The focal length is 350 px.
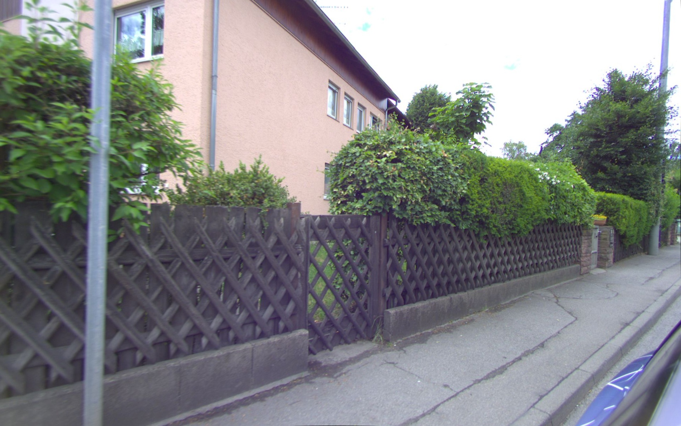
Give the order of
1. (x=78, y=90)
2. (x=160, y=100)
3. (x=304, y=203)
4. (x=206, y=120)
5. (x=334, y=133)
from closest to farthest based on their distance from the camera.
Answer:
(x=78, y=90) < (x=160, y=100) < (x=304, y=203) < (x=206, y=120) < (x=334, y=133)

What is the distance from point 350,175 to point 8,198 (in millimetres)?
2814

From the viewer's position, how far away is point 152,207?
2229 mm

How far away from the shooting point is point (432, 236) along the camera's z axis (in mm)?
4078

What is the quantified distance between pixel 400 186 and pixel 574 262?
564 cm

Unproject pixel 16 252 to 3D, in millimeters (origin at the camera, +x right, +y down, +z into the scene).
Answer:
(-1589, 208, 1749)

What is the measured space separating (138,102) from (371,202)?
220 centimetres

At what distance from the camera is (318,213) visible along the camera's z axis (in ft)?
10.3

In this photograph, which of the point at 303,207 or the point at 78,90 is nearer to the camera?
the point at 78,90

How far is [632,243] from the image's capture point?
35.2 ft

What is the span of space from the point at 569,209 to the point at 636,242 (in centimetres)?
683

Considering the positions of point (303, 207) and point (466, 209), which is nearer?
point (303, 207)

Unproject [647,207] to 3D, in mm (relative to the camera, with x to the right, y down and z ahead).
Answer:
(9171, -40, 10352)

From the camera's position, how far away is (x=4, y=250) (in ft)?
5.69

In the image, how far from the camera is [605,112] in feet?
36.0

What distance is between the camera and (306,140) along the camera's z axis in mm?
10179

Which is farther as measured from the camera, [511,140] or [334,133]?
[511,140]

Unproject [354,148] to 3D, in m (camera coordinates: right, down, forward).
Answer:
(0.21, -0.64, 3.88)

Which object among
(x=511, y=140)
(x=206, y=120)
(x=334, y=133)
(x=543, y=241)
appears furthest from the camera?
(x=511, y=140)

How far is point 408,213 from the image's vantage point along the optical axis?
3.68 meters

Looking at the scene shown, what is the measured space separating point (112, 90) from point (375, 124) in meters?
2.67

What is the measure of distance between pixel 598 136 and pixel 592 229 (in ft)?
16.9

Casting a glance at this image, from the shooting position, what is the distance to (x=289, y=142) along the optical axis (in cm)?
943
